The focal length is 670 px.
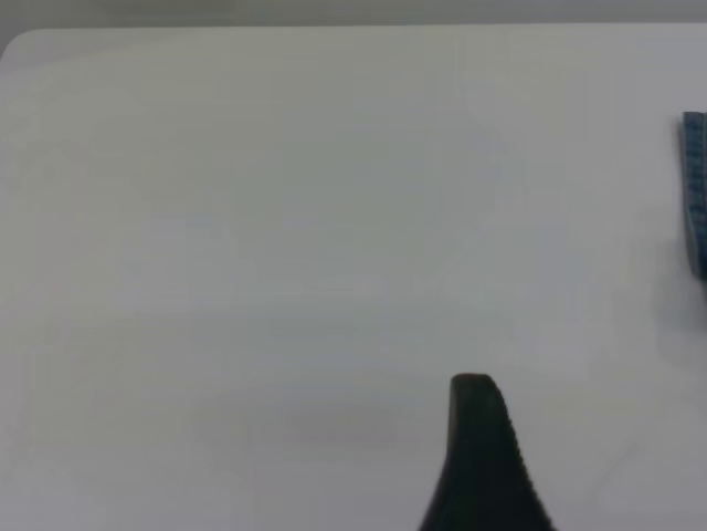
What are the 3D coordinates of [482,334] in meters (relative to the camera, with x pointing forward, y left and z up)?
(0.488, -0.087, -0.044)

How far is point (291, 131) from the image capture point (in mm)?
624

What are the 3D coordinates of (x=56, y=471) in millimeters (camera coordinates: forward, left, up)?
(436, 194, -126)

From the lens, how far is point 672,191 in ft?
1.847

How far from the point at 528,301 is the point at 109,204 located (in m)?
0.351

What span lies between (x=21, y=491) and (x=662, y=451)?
405 millimetres

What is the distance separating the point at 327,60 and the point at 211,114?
13.3 centimetres

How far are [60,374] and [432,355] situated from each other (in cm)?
26.1

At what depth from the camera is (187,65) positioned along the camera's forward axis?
681 millimetres

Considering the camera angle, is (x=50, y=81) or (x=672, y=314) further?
(x=50, y=81)

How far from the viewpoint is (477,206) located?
1.838 feet

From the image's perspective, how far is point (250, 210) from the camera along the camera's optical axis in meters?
0.566

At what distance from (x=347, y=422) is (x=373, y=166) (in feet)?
0.791

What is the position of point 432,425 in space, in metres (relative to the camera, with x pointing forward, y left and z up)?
(0.449, -0.047, -0.101)

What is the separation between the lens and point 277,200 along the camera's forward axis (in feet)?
1.879

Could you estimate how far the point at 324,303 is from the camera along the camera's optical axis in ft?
1.668

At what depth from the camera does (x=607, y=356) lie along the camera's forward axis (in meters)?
0.475

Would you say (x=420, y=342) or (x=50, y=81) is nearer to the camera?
(x=420, y=342)

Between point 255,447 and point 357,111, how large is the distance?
1.106 feet

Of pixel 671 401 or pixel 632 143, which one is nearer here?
pixel 671 401

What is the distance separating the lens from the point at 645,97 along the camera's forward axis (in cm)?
63.6
